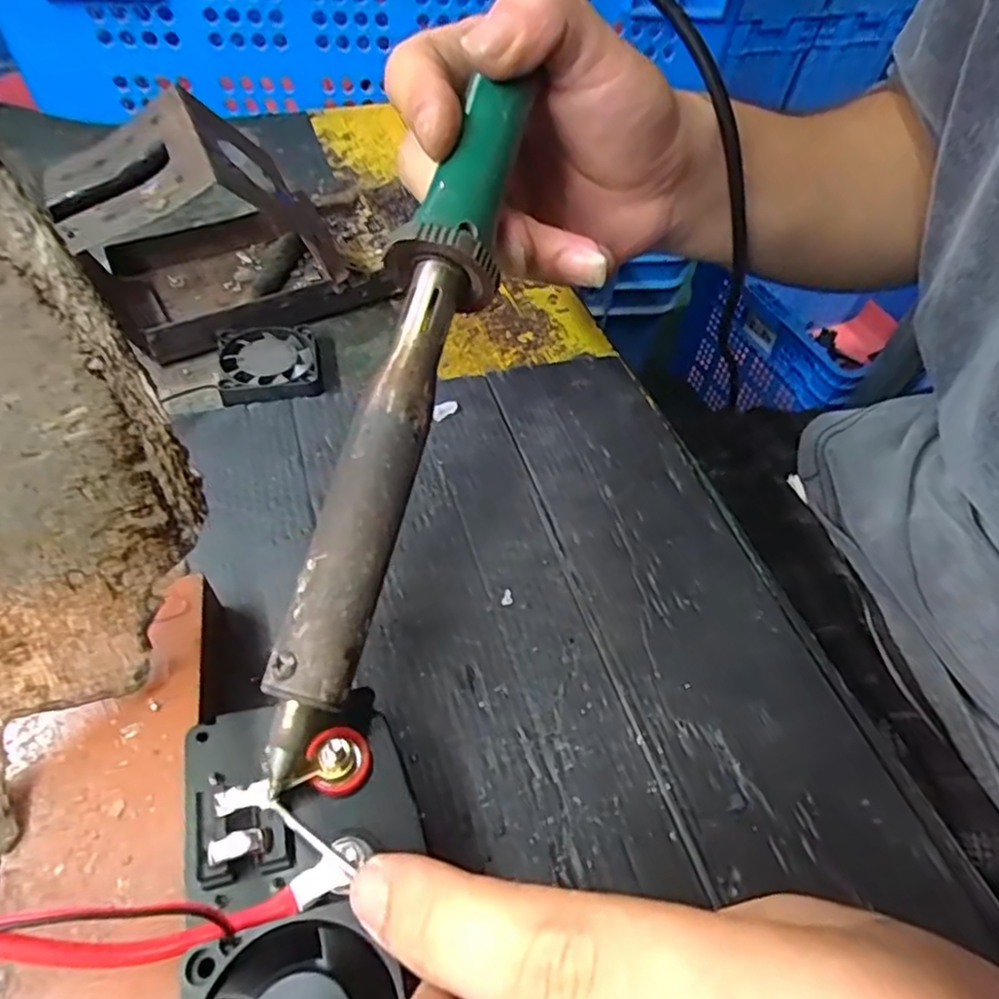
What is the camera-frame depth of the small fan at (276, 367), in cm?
28.7
